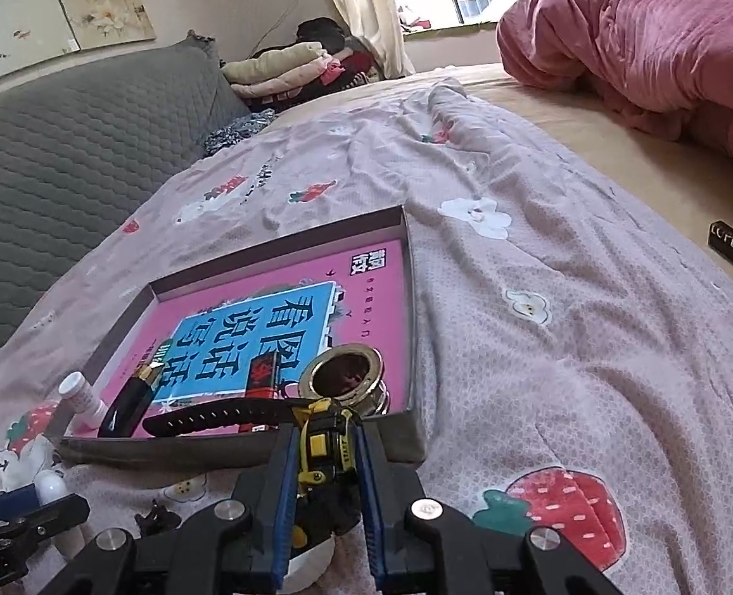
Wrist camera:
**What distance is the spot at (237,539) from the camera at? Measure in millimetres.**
64 millimetres

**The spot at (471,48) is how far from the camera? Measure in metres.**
2.381 metres

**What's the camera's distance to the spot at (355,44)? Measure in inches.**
85.7 inches

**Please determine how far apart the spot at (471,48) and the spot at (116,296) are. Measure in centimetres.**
289.8 centimetres

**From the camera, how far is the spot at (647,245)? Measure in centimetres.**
25.2 centimetres

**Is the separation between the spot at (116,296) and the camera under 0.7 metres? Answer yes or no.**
yes

